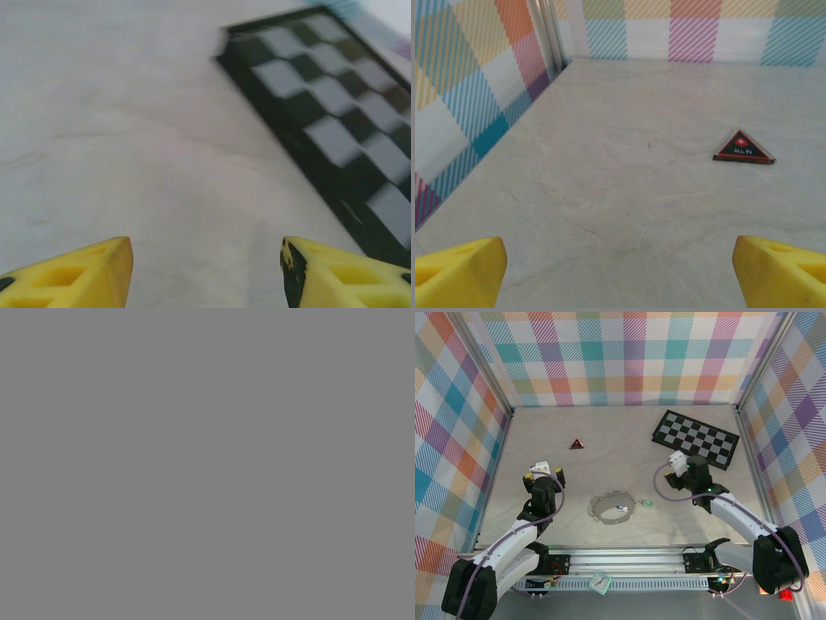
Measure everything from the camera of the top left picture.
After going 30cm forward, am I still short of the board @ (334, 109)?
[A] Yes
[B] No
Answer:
B
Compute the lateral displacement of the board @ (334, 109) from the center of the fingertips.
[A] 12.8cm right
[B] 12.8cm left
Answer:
A
